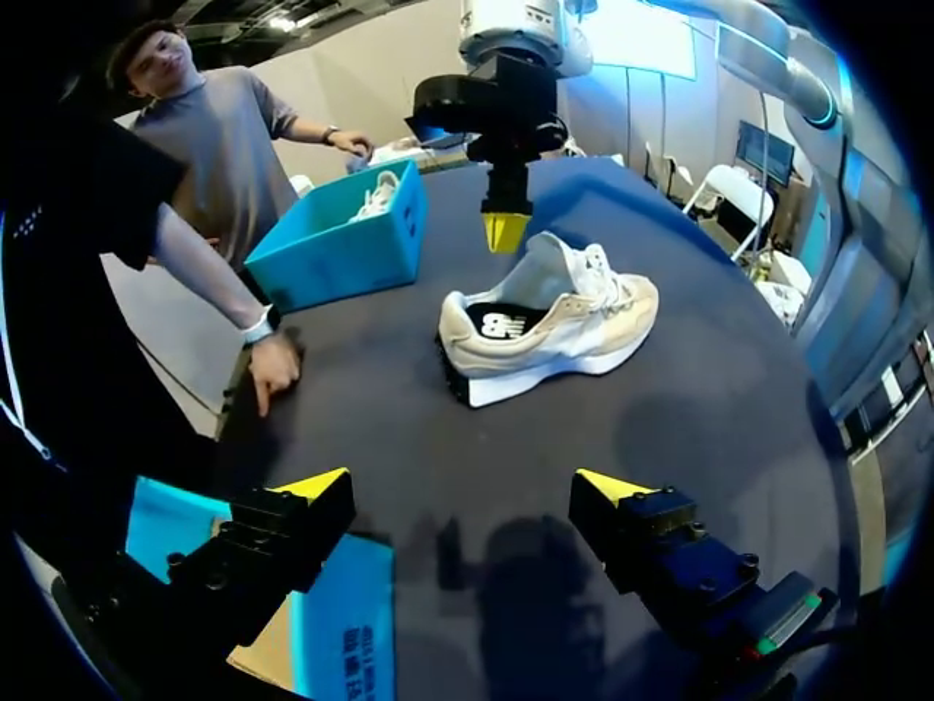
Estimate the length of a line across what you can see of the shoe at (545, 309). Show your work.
Actual size ≈ 14.5 cm
Edge pixels: (528, 244), (562, 373)
Size in pixels = √((562 − 528)² + (373 − 244)²) = 133 px
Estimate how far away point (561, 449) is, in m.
0.296
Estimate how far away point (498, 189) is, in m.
0.228
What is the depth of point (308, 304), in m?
0.534
